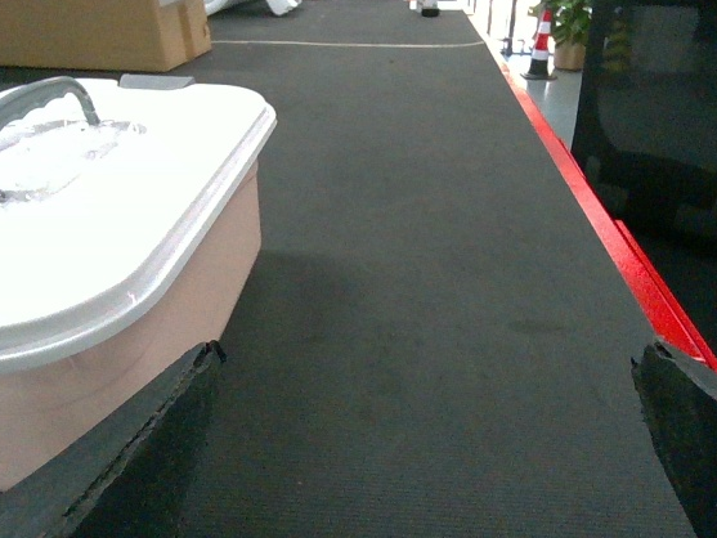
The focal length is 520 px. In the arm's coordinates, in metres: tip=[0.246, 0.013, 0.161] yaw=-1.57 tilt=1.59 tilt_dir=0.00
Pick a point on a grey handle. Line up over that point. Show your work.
Grey handle: pixel (17, 113)
Going straight down, the gripper lands: below the image
Offset right in the image: about -0.243 m
Offset up in the image: about 0.242 m
Image right, in the arm's axes = (cos(yaw), sin(yaw)) = (cos(-1.57), sin(-1.57)) = (0.001, -1.000)
Image up, in the arm's axes = (-sin(yaw), cos(yaw)) = (1.000, 0.001)
Move = offset right * image right + offset up * image up = -0.243 * (0.001, -1.000) + 0.242 * (1.000, 0.001) = (0.242, 0.243) m
Target = tip + move = (0.246, 0.013) + (0.242, 0.243) = (0.488, 0.256) m
Length of the move = sqrt(0.242^2 + 0.243^2) = 0.343 m
Already lined up (within 0.02 m)? 0.343 >= 0.02, so no
